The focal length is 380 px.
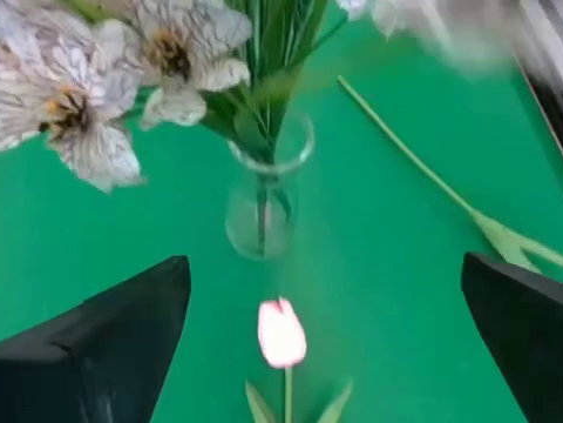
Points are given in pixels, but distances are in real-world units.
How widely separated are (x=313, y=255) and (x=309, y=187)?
0.209 ft

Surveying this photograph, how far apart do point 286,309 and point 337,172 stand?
0.141m

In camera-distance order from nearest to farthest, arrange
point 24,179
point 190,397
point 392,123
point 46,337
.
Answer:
point 46,337
point 190,397
point 24,179
point 392,123

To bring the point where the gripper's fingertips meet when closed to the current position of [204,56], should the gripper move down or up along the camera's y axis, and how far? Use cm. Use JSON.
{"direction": "up", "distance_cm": 7.6}

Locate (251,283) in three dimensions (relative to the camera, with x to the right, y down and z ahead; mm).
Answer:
(-24, 57, 304)

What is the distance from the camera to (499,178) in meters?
0.369

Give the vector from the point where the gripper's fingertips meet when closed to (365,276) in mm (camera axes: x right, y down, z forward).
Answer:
(59, 36, 206)

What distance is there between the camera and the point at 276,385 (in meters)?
0.275

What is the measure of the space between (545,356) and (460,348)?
0.827 ft

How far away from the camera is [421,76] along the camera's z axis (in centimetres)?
41.3

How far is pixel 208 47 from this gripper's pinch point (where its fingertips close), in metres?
0.093

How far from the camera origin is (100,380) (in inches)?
2.55

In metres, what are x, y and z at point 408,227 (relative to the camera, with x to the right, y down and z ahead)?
(0.113, 0.014, 0.338)

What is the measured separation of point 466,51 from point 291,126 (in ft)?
0.779

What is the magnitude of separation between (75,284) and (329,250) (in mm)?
200

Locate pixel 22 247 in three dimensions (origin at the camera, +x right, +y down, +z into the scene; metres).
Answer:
(-0.203, 0.028, 0.297)

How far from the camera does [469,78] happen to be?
0.419 metres

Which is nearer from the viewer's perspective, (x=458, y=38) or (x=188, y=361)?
(x=188, y=361)

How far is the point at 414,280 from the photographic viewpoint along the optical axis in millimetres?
318

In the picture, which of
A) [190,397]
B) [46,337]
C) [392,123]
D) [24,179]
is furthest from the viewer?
[392,123]

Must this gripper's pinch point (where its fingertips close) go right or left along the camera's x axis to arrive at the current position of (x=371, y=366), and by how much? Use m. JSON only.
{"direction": "right", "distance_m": 0.057}

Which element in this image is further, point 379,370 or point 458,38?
point 458,38

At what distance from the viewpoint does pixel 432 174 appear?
14.18 inches

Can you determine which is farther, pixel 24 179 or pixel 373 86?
pixel 373 86

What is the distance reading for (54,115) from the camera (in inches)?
5.23

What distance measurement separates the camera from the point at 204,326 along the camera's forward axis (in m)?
0.287

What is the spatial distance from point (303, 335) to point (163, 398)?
0.106 m
